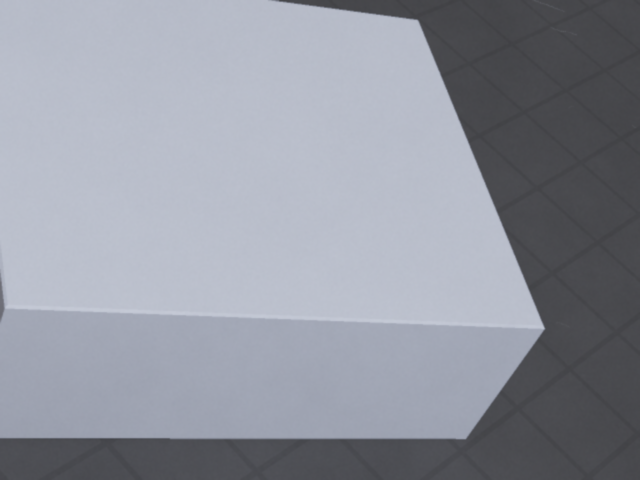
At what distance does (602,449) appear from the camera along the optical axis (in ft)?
1.86

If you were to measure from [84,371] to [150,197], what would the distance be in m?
0.06

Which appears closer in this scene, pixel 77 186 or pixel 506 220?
pixel 77 186

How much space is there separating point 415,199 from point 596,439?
12.9 cm

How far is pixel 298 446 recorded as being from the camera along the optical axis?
51.5 centimetres

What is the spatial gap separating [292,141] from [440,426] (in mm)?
119

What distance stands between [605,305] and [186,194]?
22.7 centimetres

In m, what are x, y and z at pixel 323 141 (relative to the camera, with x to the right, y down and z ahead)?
(0.001, -0.036, 0.525)

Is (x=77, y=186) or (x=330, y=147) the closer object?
(x=77, y=186)

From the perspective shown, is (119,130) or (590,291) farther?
(590,291)

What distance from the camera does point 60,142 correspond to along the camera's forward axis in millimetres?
477

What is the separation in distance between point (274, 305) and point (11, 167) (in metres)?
0.10

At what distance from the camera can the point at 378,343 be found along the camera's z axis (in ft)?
1.58

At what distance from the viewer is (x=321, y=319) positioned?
0.47 m

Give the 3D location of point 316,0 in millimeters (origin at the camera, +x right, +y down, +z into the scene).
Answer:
(-2, -118, 706)

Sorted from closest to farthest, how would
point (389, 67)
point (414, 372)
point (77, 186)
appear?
point (77, 186) < point (414, 372) < point (389, 67)

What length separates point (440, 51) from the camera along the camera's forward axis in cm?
71.3

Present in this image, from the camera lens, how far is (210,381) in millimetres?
477

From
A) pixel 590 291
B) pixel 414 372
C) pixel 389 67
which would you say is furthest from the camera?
pixel 590 291

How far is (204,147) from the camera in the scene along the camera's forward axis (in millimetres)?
500

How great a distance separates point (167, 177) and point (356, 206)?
0.07 m

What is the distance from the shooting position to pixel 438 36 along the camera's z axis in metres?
0.72

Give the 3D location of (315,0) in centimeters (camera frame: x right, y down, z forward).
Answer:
(-0.2, -11.7, 70.5)
